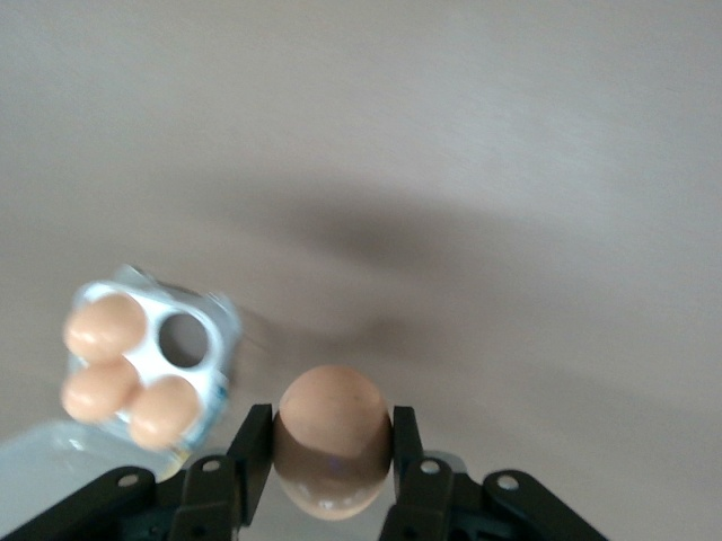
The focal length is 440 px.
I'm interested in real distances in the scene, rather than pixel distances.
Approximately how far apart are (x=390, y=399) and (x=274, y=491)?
0.121 metres

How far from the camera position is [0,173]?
31.7 centimetres

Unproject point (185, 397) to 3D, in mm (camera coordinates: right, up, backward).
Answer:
(-115, -81, -279)

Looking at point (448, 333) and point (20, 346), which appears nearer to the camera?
point (448, 333)

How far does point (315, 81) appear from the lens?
0.873 feet

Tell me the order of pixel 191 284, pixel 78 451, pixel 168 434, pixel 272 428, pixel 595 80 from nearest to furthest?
pixel 272 428 < pixel 595 80 < pixel 168 434 < pixel 191 284 < pixel 78 451

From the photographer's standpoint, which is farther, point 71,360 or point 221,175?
point 71,360

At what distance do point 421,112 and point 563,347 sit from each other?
0.169 metres

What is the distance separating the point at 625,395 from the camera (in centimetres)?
27.1

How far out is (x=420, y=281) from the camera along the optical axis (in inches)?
10.98

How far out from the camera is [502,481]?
0.352ft

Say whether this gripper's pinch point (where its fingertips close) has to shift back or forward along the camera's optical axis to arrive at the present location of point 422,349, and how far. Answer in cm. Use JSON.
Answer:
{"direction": "forward", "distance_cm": 12.4}

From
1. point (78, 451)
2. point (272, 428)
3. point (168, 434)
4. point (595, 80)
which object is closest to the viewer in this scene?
point (272, 428)

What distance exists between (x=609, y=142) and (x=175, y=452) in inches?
13.02

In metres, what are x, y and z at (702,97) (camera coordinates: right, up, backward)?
(0.182, 0.094, -0.233)

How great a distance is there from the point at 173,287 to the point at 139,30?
0.557 feet

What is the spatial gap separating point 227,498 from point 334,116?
0.223m

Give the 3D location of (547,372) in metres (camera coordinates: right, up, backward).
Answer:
(0.117, -0.064, -0.276)

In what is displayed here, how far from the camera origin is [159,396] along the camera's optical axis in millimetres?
276

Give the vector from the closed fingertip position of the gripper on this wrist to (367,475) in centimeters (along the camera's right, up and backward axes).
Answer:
(1.2, -0.4, 2.7)

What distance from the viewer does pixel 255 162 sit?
282 millimetres

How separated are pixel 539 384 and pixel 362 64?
8.96 inches

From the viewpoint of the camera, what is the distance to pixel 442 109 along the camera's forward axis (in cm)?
25.6

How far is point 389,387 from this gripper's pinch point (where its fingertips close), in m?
0.137

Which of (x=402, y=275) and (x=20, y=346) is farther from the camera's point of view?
(x=20, y=346)

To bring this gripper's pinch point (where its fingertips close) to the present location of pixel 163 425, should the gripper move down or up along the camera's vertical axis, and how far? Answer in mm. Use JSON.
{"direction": "down", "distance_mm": 36}

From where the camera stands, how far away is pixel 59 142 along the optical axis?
0.998ft
